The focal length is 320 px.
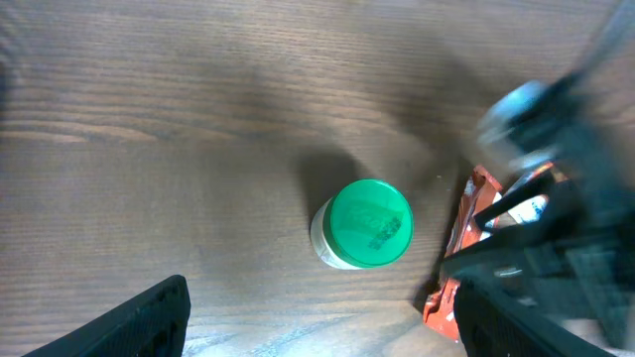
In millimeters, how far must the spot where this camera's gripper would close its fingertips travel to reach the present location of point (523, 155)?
145

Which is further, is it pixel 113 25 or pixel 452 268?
pixel 113 25

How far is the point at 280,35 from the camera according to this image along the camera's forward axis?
1.195 ft

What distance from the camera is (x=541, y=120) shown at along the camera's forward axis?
173mm

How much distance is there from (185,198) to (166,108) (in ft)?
0.30

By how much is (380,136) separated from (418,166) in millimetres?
53

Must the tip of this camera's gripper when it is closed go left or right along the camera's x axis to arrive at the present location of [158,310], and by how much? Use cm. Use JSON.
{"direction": "left", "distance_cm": 4.0}

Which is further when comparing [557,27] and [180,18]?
[557,27]

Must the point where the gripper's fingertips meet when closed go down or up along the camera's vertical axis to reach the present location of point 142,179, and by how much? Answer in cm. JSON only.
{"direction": "up", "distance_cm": 3.3}

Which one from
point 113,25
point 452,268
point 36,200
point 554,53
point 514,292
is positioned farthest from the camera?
point 554,53

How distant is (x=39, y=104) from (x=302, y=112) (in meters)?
0.24

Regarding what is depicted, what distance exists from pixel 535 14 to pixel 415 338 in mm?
482

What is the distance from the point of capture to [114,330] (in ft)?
0.21

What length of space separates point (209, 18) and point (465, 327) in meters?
0.38

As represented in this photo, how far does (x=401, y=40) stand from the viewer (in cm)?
40.0

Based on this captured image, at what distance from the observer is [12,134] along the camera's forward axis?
0.28 metres

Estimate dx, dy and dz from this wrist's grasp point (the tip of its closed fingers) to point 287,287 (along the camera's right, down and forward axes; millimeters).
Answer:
(-29, 64, 196)

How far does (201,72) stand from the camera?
1.086ft

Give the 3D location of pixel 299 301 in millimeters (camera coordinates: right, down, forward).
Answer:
(-19, 111, 290)

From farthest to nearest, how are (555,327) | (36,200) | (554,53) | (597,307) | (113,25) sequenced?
(554,53), (113,25), (36,200), (597,307), (555,327)

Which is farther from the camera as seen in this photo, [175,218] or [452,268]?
[175,218]

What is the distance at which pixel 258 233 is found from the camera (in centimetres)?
29.9

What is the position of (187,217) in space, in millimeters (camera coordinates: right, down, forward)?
(-120, 35, 290)

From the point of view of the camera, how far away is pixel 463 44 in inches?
16.57

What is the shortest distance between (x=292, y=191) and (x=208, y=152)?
0.291 ft

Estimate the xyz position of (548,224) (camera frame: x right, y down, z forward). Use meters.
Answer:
(0.122, 0.025, 0.171)

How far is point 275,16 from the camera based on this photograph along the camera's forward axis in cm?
37.0
